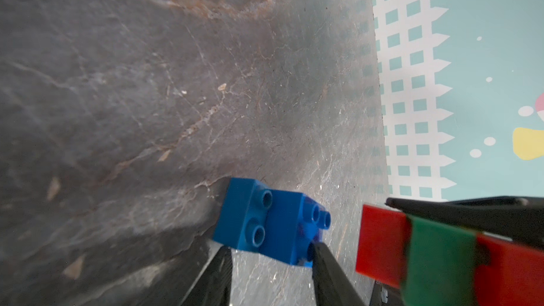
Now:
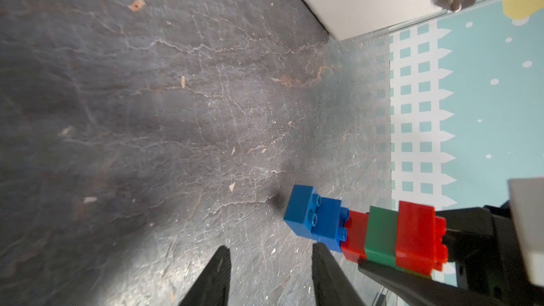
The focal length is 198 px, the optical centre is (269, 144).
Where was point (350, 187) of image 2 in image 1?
[340, 153]
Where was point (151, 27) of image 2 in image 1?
out of view
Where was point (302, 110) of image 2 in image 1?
[246, 61]
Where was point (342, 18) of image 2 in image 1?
out of view
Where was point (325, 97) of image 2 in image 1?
[287, 34]
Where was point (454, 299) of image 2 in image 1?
moved
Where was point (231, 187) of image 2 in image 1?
[69, 271]
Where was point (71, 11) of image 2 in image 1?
out of view
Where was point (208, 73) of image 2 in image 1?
out of view
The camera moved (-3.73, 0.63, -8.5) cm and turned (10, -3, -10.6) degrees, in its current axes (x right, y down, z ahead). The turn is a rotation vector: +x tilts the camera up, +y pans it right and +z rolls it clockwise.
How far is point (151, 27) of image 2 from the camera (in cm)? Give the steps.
Same point in image 1: out of view, so can't triangulate
Depth ≈ 10.5 cm
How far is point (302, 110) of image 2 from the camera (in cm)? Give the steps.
Same point in image 1: (246, 61)
Lens distortion: small
With the camera's turn undone = (246, 61) rotated by (-10, 3, 10.6) degrees = (269, 98)
Disparity in x = 269 − 302 = -33 px
Pixels from centre = 269 − 269 = 0 px
Depth = (focal length × move right − pixels from centre × move ahead) ÷ disparity = (198 × (-3.73) − 0 × (-8.5)) ÷ (-33) = (-738.54 − 0) ÷ (-33) = -738.54 ÷ (-33) = 22.4 cm
